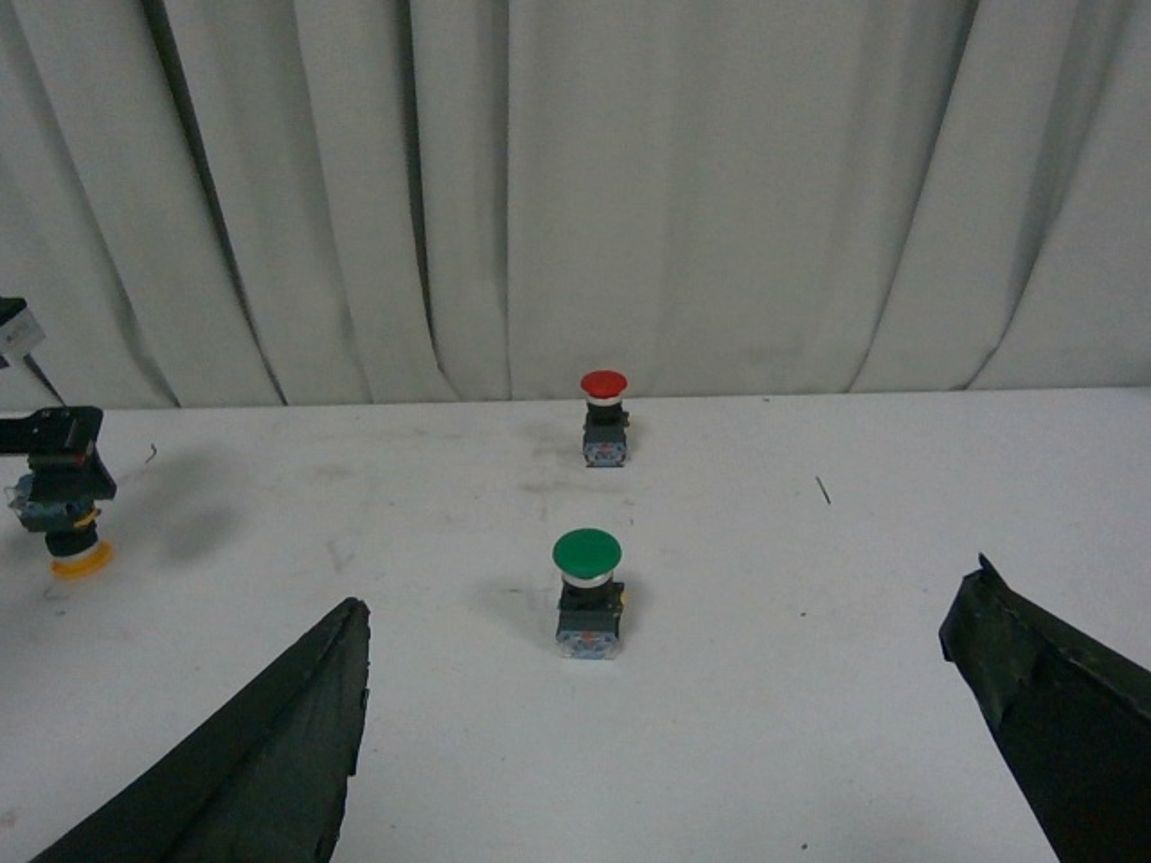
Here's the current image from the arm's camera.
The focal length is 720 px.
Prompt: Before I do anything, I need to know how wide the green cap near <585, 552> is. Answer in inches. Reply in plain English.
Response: The width across the green cap near <585, 552> works out to 1.4 inches.

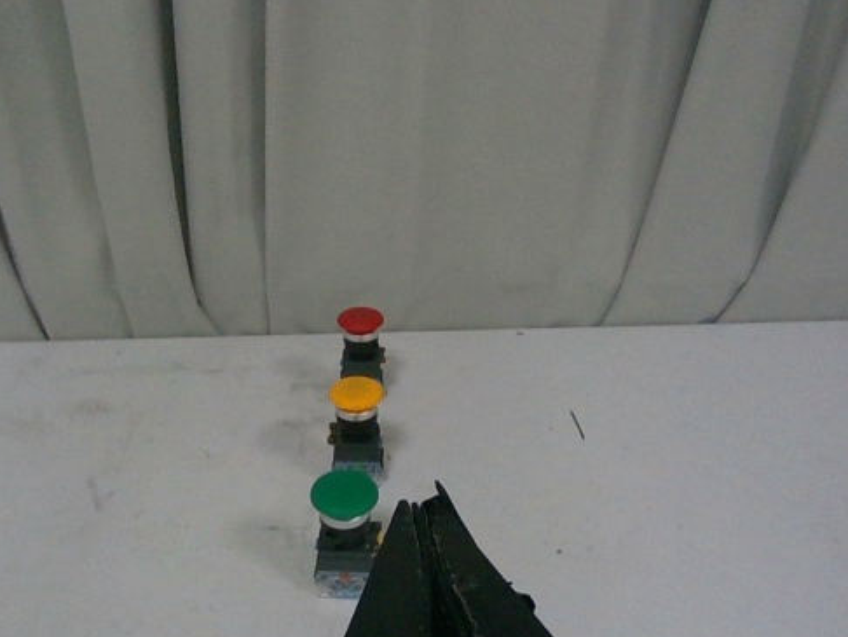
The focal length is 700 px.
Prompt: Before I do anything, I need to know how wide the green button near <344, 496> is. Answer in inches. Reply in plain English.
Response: The width across the green button near <344, 496> works out to 1.4 inches.

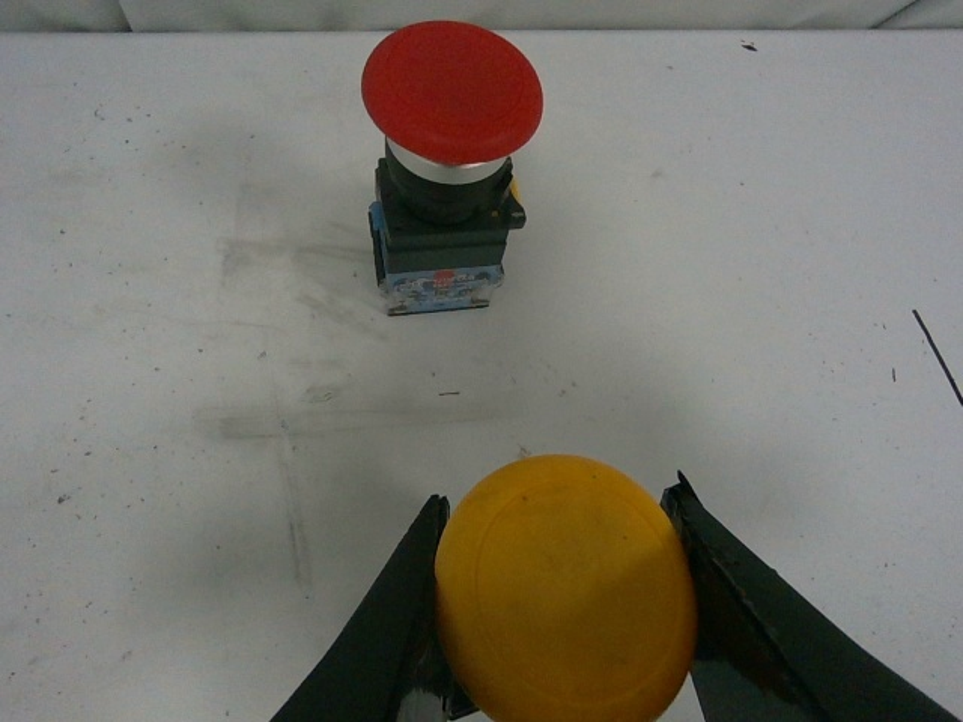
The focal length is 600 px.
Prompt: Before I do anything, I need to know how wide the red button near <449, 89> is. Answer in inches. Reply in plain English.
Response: The width across the red button near <449, 89> works out to 1.5 inches.

